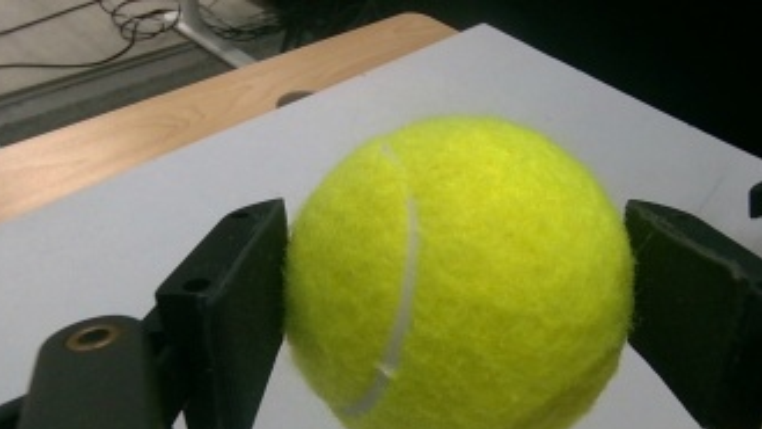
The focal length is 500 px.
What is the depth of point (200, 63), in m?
1.704
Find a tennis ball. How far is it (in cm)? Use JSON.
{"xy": [459, 260], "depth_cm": 8.0}
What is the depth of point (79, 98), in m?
1.466
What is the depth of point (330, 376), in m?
0.093
